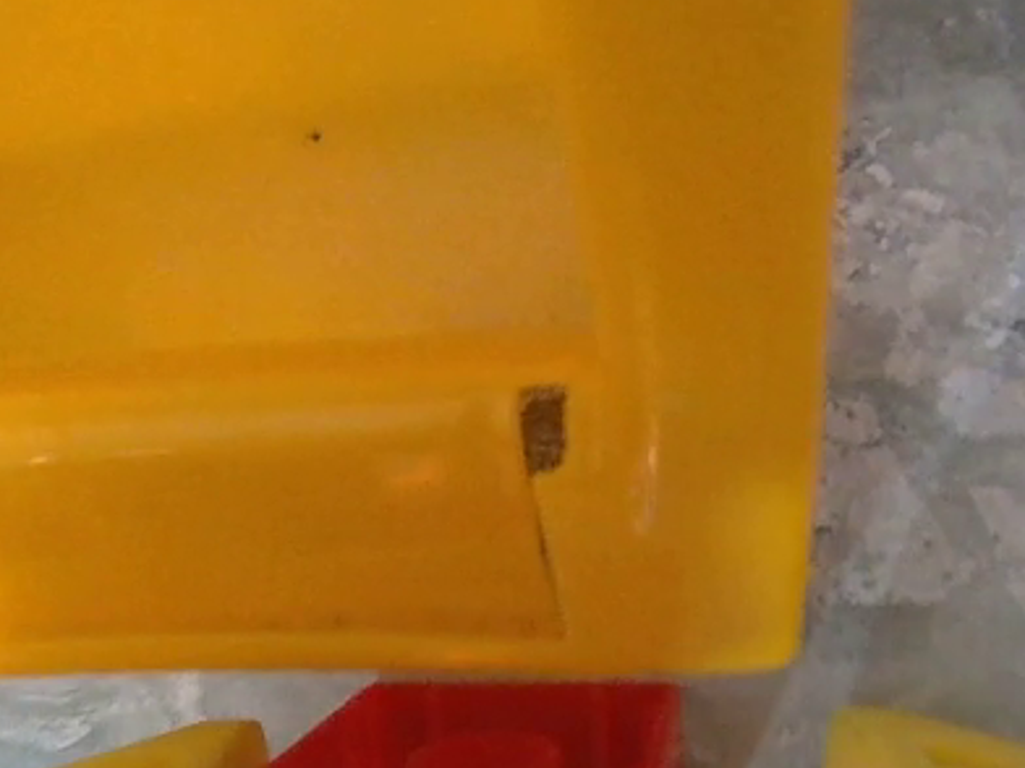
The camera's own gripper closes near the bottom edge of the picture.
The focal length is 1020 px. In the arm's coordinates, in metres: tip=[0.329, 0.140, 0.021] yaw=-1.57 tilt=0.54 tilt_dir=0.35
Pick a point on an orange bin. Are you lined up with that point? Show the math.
Orange bin: pixel (268, 178)
Spot straight below the gripper: (548, 763)
Error right in the image ~ -0.028 m
Error up in the image ~ 0.056 m
Image right, in the arm's axes = (cos(yaw), sin(yaw)) = (cos(-1.57), sin(-1.57)) = (0.001, -1.000)
Image up, in the arm's axes = (-sin(yaw), cos(yaw)) = (1.000, 0.001)
Move = error right * image right + error up * image up = -0.028 * (0.001, -1.000) + 0.056 * (1.000, 0.001) = (0.056, 0.028) m
Goal = tip + move = (0.329, 0.140) + (0.056, 0.028) = (0.385, 0.168) m
Length of the move = sqrt(0.056**2 + 0.028**2) = 0.063 m
Lined up (within 0.02 m)? 0.063 >= 0.02, so no
